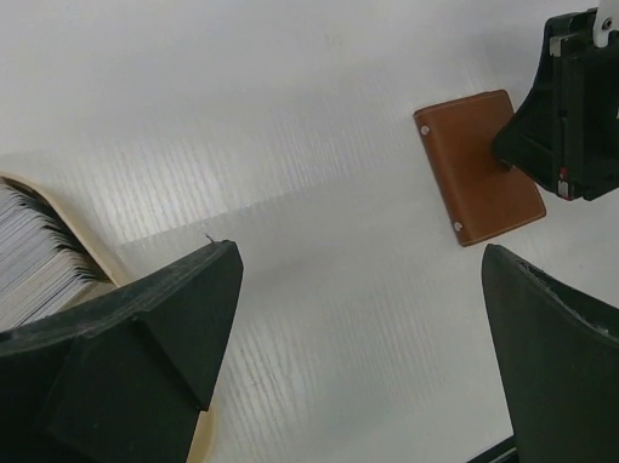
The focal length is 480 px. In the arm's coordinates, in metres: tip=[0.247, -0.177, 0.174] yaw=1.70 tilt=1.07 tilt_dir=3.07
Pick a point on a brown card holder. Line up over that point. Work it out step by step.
Brown card holder: at (492, 199)
Spot straight below the gripper: (279, 257)
Gap right in the picture ≈ 0.149 m
Gap up in the picture ≈ 0.044 m
Picture right, in the arm's axes = (cos(yaw), sin(yaw)) = (cos(1.70), sin(1.70)) = (-0.129, 0.992)
Picture up, in the arm's axes = (-sin(yaw), cos(yaw)) = (-0.992, -0.129)
Move = gap right * picture right + gap up * picture up = 0.149 * (-0.129, 0.992) + 0.044 * (-0.992, -0.129) = (-0.063, 0.142) m
Goal = tip + move = (0.247, -0.177) + (-0.063, 0.142) = (0.184, -0.035) m
Distance to move = sqrt((-0.063)^2 + 0.142^2) = 0.155 m
Lined up to begin with (within 0.02 m)? 0.155 >= 0.02, so no
